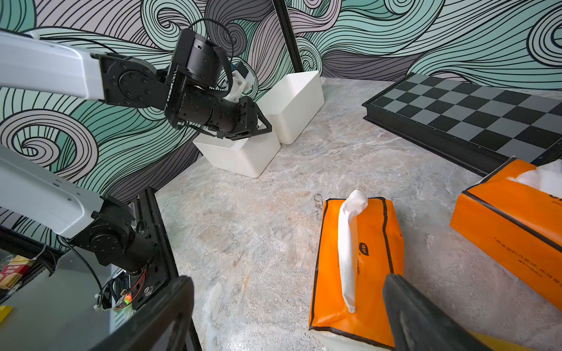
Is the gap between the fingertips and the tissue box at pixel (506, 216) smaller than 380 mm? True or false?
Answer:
True.
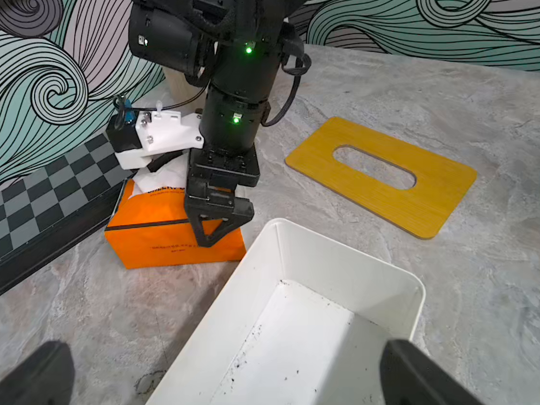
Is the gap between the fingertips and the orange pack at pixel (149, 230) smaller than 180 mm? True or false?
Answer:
False.
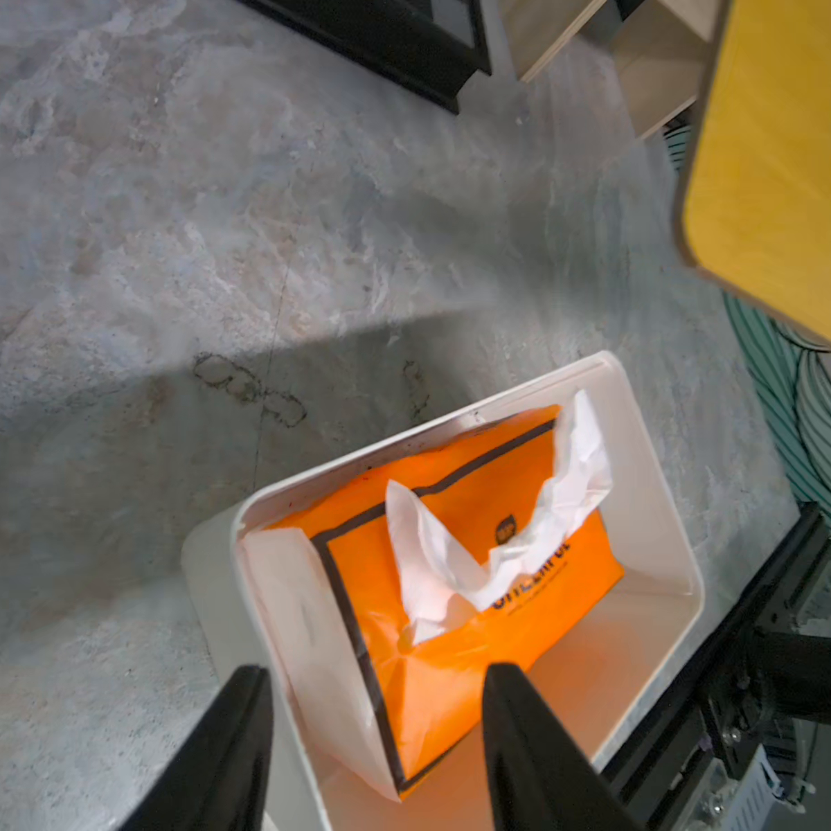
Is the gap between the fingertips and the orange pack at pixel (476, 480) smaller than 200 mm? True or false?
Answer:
True.
